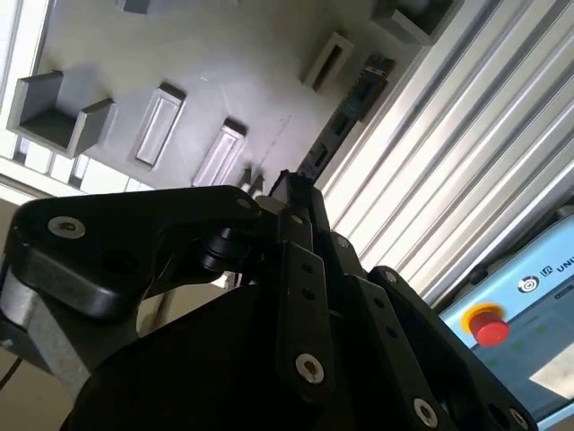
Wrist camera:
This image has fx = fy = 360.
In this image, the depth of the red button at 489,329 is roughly 30 cm.
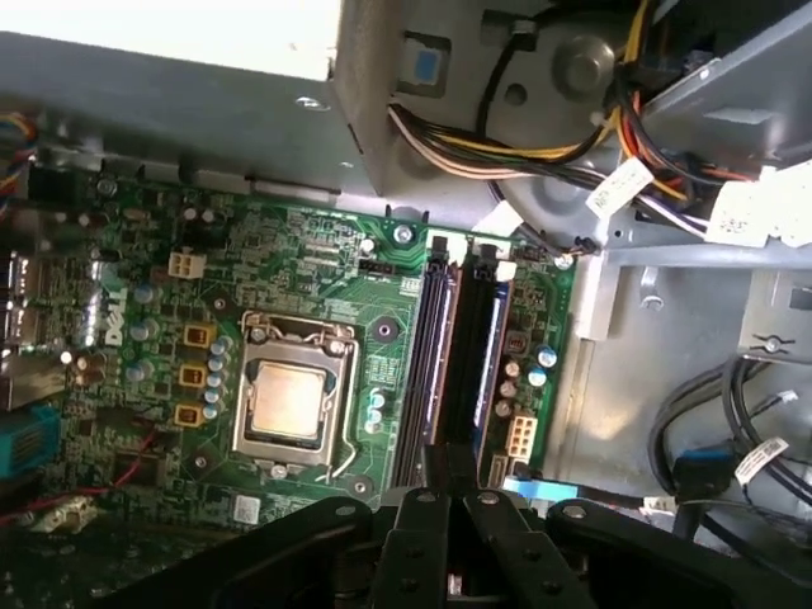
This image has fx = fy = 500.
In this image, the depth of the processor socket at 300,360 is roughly 22 cm.
